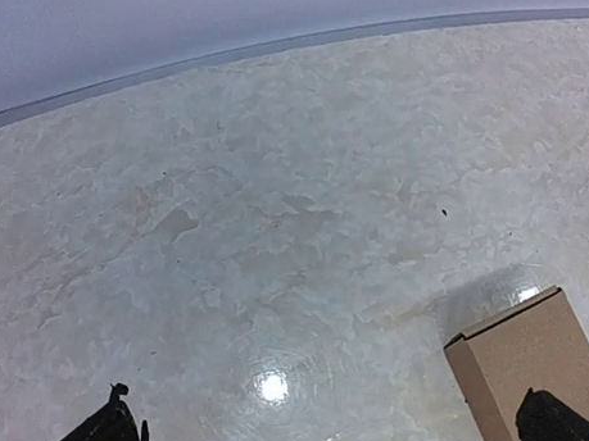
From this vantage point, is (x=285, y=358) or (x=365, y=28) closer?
(x=285, y=358)

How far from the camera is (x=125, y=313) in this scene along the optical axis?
1.198 feet

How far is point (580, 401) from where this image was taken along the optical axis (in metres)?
0.261

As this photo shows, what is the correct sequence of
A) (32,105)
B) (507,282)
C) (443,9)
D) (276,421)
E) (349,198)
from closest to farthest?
(276,421), (507,282), (349,198), (32,105), (443,9)

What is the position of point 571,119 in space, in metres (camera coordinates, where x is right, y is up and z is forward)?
(0.318, 0.114, 0.445)

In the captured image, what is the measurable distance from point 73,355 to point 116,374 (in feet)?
0.146

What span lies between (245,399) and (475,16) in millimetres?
539

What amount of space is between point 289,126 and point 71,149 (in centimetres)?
23.8

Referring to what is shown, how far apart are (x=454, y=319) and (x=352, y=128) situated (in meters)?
0.211

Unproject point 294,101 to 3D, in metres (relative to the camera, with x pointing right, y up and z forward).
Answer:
(-0.001, 0.124, 0.463)

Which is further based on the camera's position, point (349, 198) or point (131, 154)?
point (131, 154)

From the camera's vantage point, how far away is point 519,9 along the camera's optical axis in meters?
0.553

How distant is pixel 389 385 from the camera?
33.0cm

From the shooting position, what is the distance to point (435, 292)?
14.29 inches

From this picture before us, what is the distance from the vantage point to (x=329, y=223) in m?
0.396

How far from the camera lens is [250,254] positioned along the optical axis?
38.6cm

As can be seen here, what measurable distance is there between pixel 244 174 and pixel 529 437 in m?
0.364

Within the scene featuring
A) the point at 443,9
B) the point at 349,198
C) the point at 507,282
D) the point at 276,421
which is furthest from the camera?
the point at 443,9

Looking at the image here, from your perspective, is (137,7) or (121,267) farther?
(137,7)

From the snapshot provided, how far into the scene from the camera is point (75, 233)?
0.401 metres

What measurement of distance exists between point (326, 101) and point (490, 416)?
336 millimetres

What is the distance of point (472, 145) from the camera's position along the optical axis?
430mm

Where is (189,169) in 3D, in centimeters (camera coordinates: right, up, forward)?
(-10.2, 4.8, 42.9)
